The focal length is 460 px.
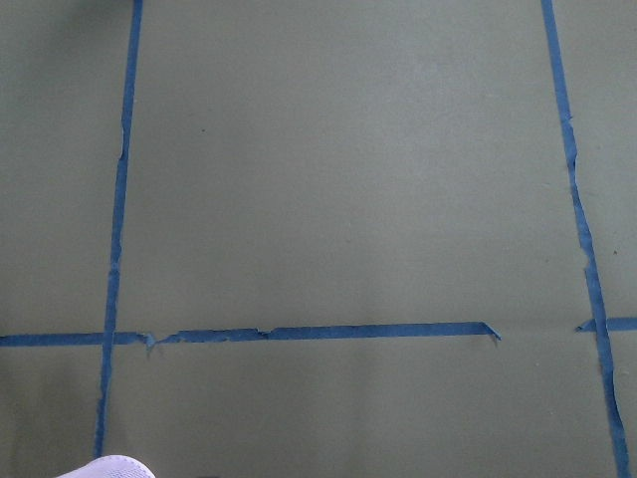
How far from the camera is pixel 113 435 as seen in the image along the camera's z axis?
366 mm

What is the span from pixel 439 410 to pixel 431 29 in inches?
13.48

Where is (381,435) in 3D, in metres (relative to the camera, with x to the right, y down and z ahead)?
(0.048, 0.152, 0.353)

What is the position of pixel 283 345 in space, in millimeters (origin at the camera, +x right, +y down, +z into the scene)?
(-30, 88, 375)

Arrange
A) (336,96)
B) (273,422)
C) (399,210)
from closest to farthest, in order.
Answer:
(273,422) < (399,210) < (336,96)

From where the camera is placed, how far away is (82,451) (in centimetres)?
36.4

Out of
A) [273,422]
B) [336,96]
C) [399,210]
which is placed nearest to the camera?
[273,422]

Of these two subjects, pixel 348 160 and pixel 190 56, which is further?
pixel 190 56

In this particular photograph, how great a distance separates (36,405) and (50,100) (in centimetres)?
28.2

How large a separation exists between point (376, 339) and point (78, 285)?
26.0 cm

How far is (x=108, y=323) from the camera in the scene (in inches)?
15.28

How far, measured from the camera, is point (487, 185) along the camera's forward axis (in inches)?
15.60

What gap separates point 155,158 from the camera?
1.389ft

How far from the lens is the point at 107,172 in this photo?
16.66 inches

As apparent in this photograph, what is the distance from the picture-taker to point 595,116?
0.406m

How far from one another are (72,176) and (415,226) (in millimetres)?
315

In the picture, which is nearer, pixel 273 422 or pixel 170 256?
pixel 273 422

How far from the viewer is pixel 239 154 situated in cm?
41.9

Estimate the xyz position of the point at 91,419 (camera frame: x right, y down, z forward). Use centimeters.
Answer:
(-18.4, 14.7, 37.0)

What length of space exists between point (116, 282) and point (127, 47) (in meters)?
0.235

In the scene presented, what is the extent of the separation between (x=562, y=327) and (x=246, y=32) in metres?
0.389

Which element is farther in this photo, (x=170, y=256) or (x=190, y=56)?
(x=190, y=56)

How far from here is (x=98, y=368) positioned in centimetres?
37.9
